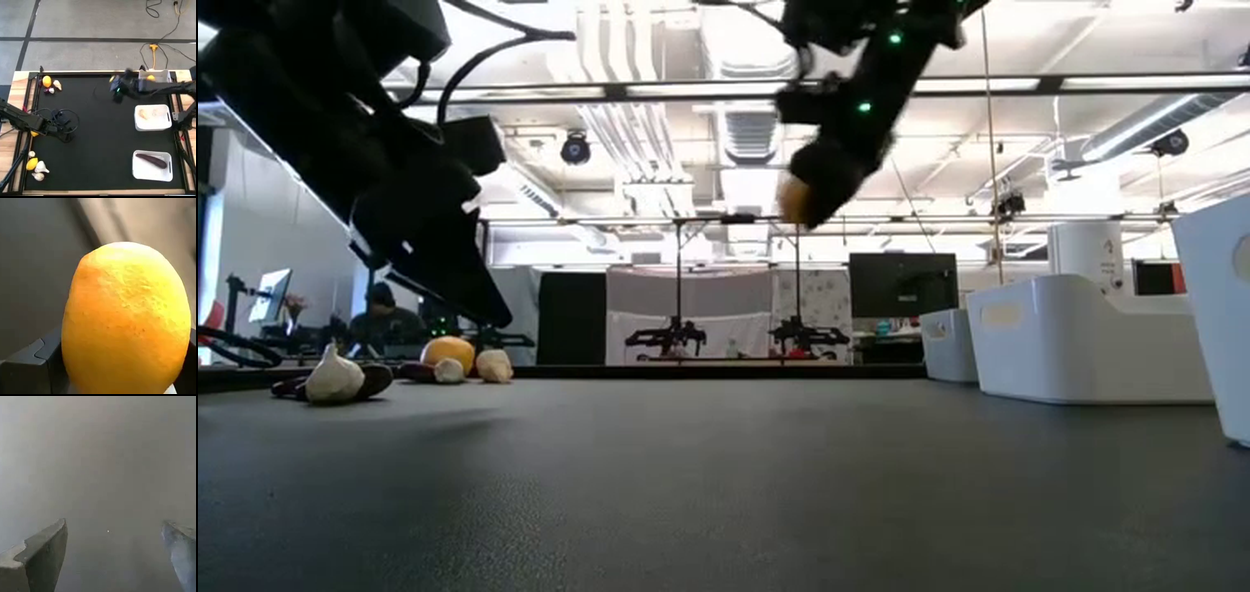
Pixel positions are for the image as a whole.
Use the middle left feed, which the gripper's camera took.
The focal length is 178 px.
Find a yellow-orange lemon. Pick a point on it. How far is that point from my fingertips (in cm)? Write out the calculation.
Where the fingertips would meet: pixel (121, 326), depth ≈ 10.9 cm
Yellow-orange lemon: pixel (125, 318), depth ≈ 6.0 cm
Ahead = object depth - fingertip depth = 6.0 - 10.9 = -4.9 cm
Right of the fingertips ≈ -0.3 cm
Down from the fingertips ≈ -1.1 cm
Straight-line distance = √(ahead² + right² + down²) = √((-4.9)² + (-0.3)² + (-1.1)²) = 5.0 cm
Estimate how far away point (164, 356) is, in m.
0.060
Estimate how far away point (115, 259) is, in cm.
6.9
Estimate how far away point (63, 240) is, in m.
0.311
